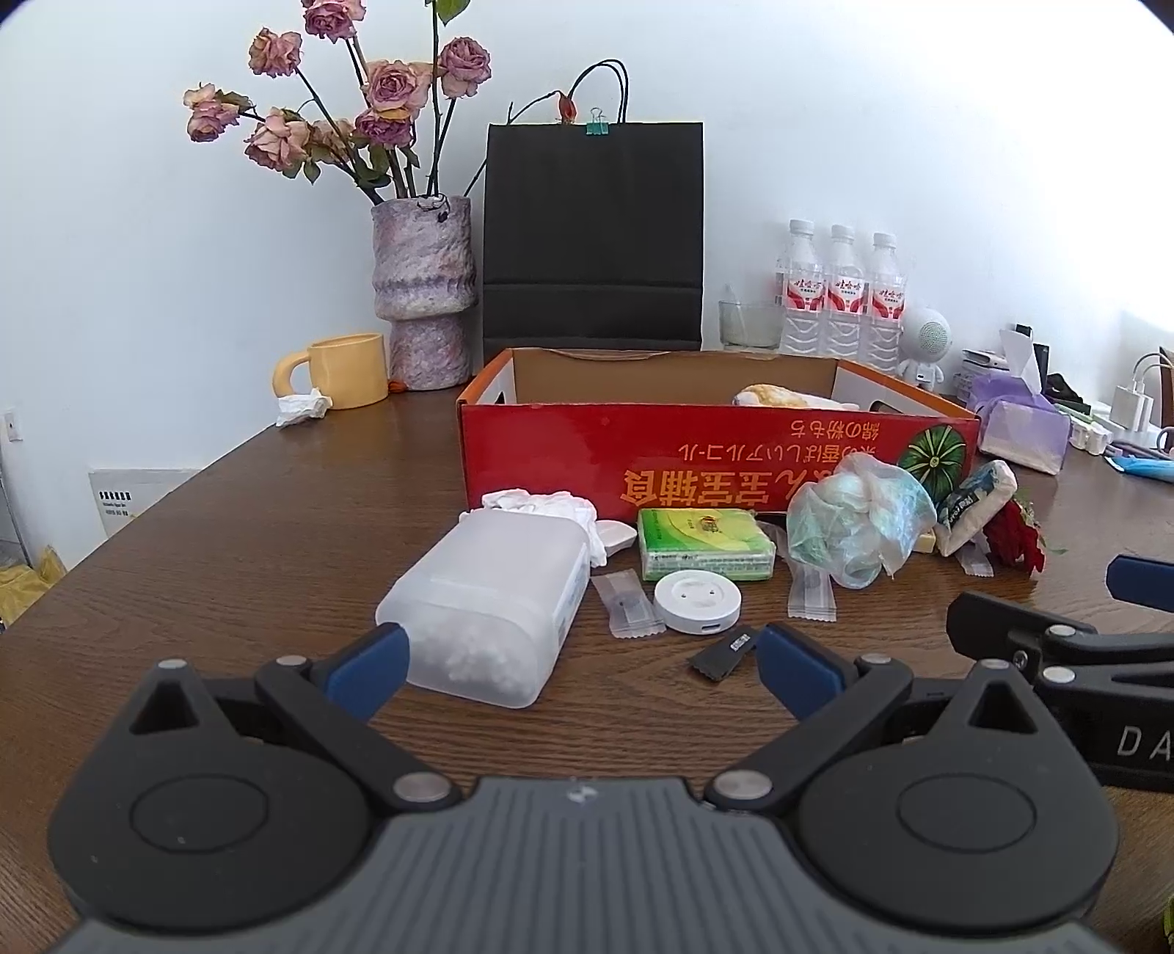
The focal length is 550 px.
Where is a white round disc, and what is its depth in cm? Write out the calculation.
Location: (698, 600)
Edge pixels: (653, 602), (741, 602)
Span in the image = 741 - 653 = 88 px
Real span ~ 4.1 cm
Distance = focal length * real span / span in the image = 550 * 4.1 / 88 = 25.6 cm
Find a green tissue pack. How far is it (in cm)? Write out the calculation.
Location: (705, 544)
Edge pixels: (639, 544), (773, 544)
Span in the image = 773 - 639 = 134 px
Real span ~ 6.8 cm
Distance = focal length * real span / span in the image = 550 * 6.8 / 134 = 27.9 cm
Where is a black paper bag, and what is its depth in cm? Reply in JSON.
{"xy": [591, 235], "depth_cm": 57.7}
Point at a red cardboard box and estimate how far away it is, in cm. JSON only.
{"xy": [661, 456], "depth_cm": 29.5}
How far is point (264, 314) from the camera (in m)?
0.729
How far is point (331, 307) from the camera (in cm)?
72.4
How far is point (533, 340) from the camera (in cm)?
62.5
